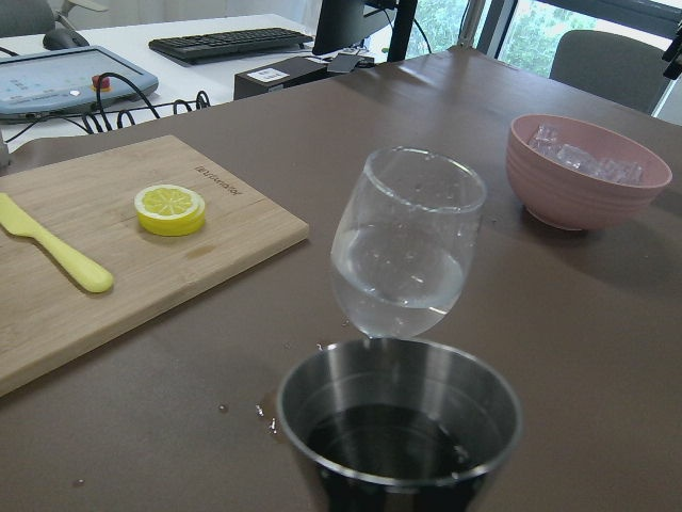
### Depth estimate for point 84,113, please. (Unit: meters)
0.863 m

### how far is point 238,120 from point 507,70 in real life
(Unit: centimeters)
79.8 cm

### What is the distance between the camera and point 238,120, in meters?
0.722 m

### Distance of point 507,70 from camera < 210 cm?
Yes

